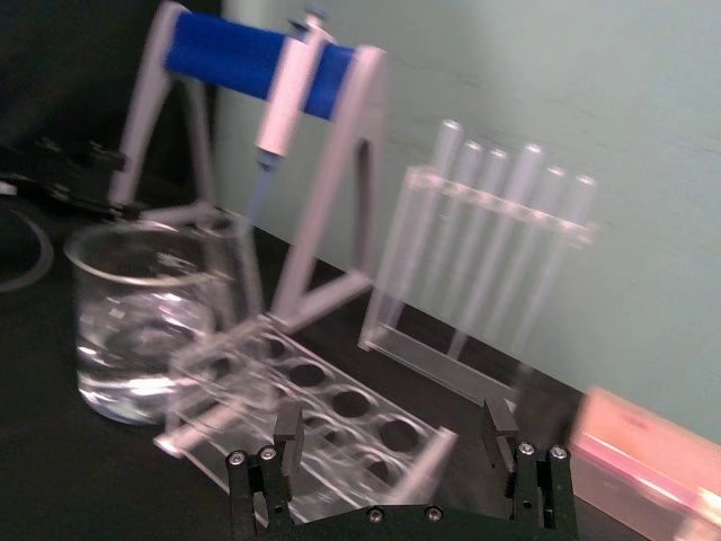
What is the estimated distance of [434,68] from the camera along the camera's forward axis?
0.779m

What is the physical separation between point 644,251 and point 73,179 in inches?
29.46

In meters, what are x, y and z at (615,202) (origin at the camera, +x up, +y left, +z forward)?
(0.107, -0.394, 0.677)

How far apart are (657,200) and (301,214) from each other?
700 millimetres

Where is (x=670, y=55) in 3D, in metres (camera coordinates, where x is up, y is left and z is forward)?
(0.294, -0.424, 0.599)

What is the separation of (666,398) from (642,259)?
23.4 cm

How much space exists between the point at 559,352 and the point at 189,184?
2.784ft

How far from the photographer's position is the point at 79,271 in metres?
0.260

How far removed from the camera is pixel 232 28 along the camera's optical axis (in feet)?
1.572

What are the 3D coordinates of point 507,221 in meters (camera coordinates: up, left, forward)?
(0.042, -0.123, 0.368)

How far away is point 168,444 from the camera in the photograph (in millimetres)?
301

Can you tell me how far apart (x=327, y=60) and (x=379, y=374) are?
0.997 feet

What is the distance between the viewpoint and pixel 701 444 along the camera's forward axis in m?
0.353

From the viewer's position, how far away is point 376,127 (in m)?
0.447

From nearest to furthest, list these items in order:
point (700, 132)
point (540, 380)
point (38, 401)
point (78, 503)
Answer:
point (78, 503)
point (38, 401)
point (540, 380)
point (700, 132)

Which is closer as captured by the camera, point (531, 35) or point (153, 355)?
point (153, 355)

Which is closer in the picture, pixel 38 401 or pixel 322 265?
pixel 38 401

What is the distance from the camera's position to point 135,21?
77.7 cm

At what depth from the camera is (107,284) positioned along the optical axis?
0.256 m

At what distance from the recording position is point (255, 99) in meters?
1.008

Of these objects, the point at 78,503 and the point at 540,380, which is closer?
the point at 78,503

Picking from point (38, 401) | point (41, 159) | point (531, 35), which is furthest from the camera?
point (531, 35)

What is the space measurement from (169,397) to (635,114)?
70.0 cm
